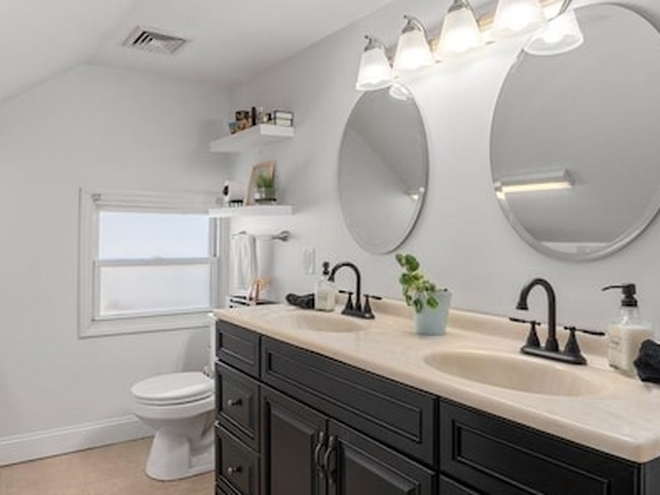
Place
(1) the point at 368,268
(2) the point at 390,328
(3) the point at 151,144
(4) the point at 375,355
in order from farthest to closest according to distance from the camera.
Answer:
(3) the point at 151,144, (1) the point at 368,268, (2) the point at 390,328, (4) the point at 375,355

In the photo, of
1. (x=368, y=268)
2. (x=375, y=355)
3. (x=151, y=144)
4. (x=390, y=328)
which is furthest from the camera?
(x=151, y=144)

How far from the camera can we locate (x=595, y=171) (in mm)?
1624

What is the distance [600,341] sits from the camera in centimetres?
158

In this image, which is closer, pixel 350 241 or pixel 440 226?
pixel 440 226

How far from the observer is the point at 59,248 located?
9.31ft

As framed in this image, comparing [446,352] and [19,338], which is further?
[19,338]

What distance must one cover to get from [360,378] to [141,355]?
214 cm

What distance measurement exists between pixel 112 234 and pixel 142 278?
0.36 metres

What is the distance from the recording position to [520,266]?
1.82m

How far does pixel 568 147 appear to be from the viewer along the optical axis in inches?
66.4

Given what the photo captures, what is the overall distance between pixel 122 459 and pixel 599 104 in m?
2.87

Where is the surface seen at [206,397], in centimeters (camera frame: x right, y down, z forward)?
(-67, 80, 261)

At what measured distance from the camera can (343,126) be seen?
2.51m

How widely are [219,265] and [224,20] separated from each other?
172 centimetres

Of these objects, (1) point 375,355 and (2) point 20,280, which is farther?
(2) point 20,280

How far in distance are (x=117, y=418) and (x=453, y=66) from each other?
108 inches

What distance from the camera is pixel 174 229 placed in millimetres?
3370

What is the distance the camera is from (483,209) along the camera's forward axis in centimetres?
192

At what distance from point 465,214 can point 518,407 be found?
99 centimetres

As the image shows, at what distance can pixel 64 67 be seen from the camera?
2.69 meters

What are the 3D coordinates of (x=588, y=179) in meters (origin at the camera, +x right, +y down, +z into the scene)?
(0.76, -0.20, 1.64)

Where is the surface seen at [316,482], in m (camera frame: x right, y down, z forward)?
(-0.05, 0.77, 1.66)
